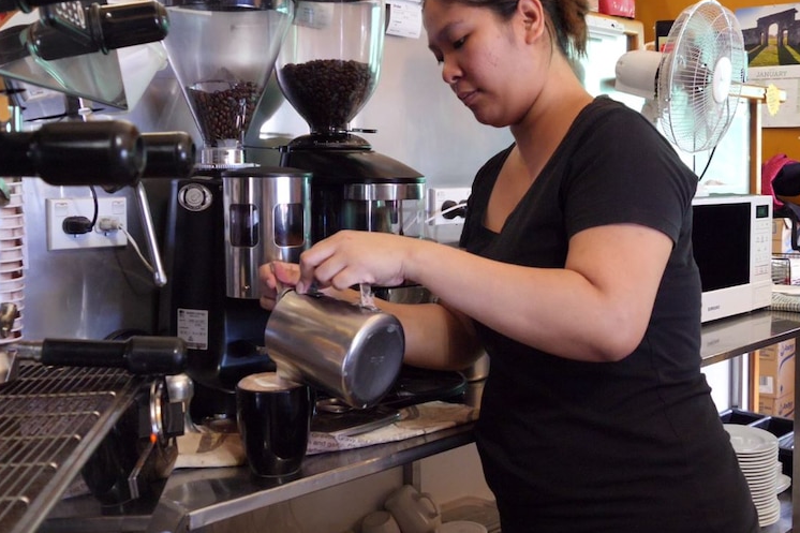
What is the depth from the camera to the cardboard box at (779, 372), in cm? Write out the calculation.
Edge pixels: (778, 343), (778, 397)
Physical size across the line of sight ≈ 18.5 cm
Apparent size = 397 - 343 = 54 px
Focal length ≈ 770 px
Distance from the camera = focal length × physical size / apparent size = 770 × 18.5 / 54 = 263.8 cm
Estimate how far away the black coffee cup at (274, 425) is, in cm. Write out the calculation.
Edge pixels: (274, 372), (274, 478)
Physical size across the line of sight ≈ 12.2 cm
Apparent size = 478 - 372 = 106 px
Distance from the camera = focal length × physical size / apparent size = 770 × 12.2 / 106 = 88.6 cm
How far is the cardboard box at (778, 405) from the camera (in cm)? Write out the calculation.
Edge pixels: (758, 406), (794, 406)
Physical size across the line of sight ≈ 12.1 cm
Apparent size = 794 - 758 = 36 px
Distance from the camera = focal length × physical size / apparent size = 770 × 12.1 / 36 = 258.8 cm
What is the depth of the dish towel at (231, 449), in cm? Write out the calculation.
Edge pixels: (177, 451), (475, 418)
Physical size across the line of sight ≈ 38.6 cm
Apparent size = √((475 - 177)² + (451 - 418)²) = 300 px
Distance from the camera = focal length × physical size / apparent size = 770 × 38.6 / 300 = 99.1 cm
